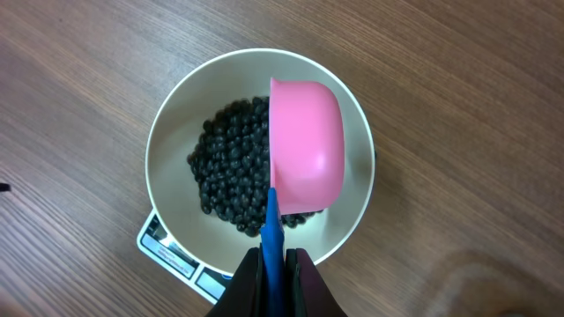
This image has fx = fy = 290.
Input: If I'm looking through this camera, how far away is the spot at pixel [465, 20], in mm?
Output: 298 millimeters
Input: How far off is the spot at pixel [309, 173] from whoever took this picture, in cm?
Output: 12.9 centimeters
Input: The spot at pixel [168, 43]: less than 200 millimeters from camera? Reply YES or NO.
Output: NO
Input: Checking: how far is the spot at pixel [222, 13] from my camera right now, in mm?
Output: 325 millimeters
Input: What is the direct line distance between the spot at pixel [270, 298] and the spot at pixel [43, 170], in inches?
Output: 14.9 inches
